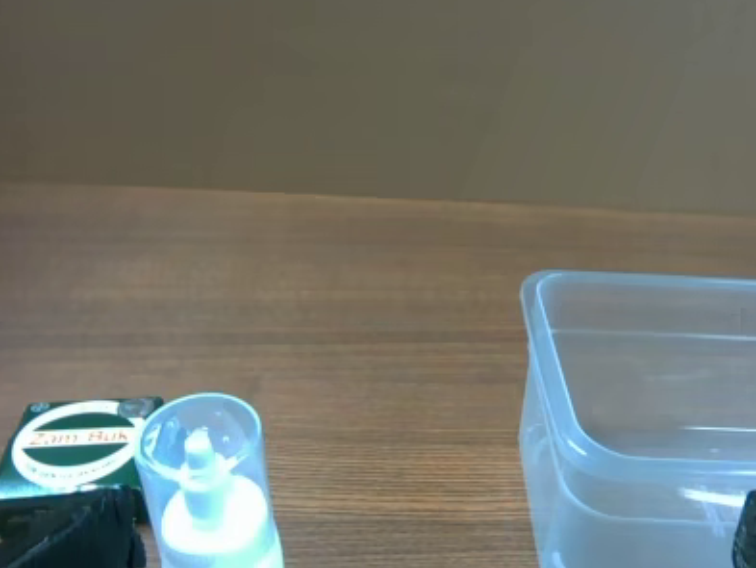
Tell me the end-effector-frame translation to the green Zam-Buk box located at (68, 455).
Left: 168 millimetres, then down: 115 millimetres, then forward: 150 millimetres.
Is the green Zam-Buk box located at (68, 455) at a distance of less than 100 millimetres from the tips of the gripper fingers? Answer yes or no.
No.
